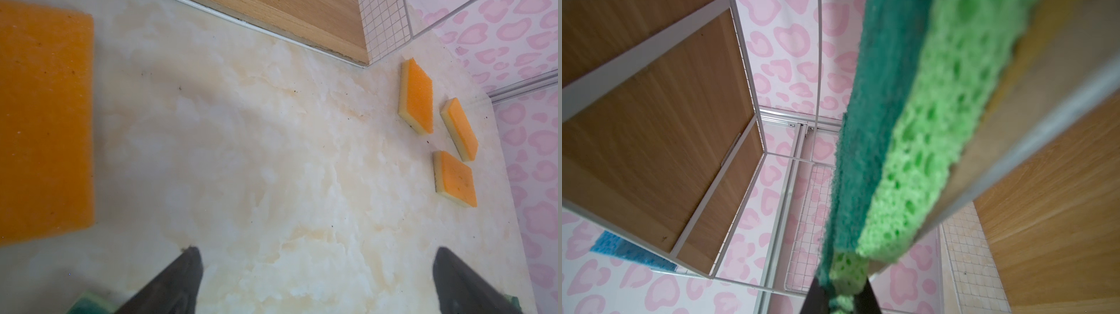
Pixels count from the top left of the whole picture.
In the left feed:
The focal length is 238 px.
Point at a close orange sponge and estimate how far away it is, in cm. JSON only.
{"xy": [35, 118], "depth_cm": 12.0}
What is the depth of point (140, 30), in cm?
17.7
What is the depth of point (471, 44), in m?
0.676
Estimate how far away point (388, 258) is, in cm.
27.9
